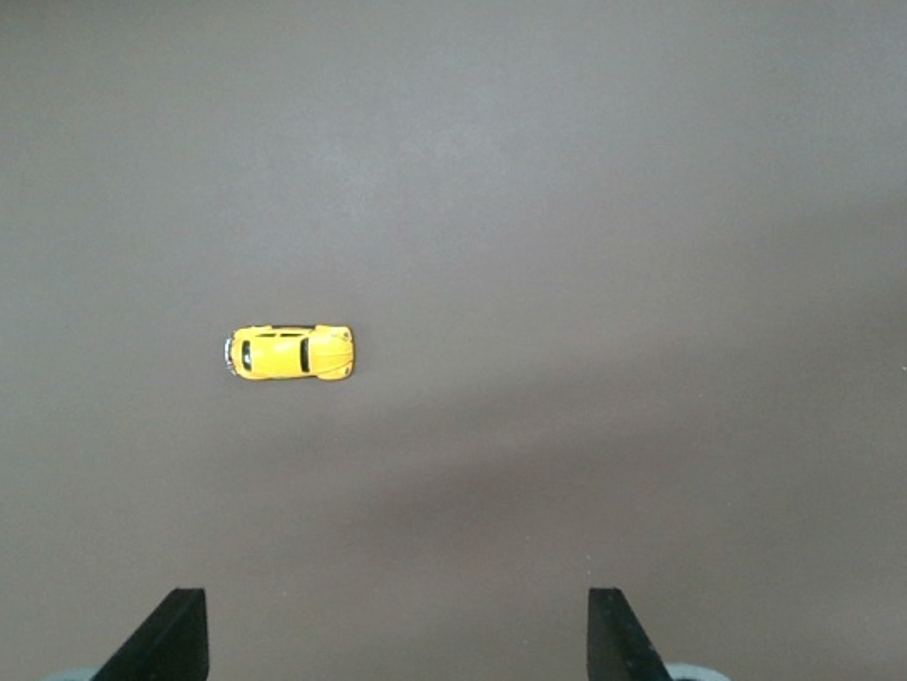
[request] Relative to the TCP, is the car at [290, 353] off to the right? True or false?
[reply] False.
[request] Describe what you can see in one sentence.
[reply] A small yellow toy car sits on a plain grey-brown surface, with two dark gripper fingers visible at the bottom edge.
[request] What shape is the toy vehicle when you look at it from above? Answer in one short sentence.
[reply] It is an elongated rectangle with rounded ends.
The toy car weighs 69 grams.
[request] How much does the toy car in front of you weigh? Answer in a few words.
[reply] 69 grams
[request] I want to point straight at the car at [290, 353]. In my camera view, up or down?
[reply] Up.
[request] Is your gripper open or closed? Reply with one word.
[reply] Open
